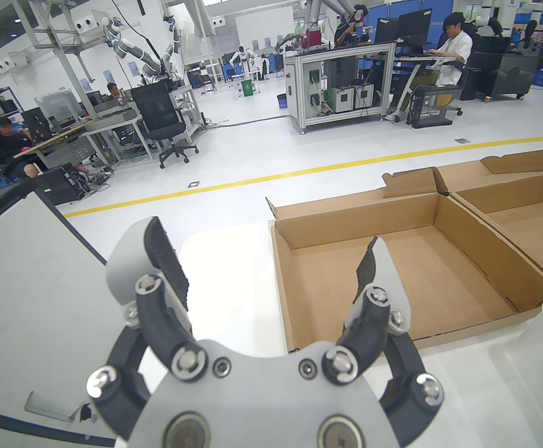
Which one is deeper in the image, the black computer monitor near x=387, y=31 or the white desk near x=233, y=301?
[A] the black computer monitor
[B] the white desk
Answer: [A]
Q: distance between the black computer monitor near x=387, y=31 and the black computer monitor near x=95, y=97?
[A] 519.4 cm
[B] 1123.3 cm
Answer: [A]
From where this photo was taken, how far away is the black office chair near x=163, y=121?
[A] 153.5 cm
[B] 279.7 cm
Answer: [B]
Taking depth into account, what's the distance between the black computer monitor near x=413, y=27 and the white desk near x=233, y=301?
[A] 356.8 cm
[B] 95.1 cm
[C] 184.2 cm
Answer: [A]
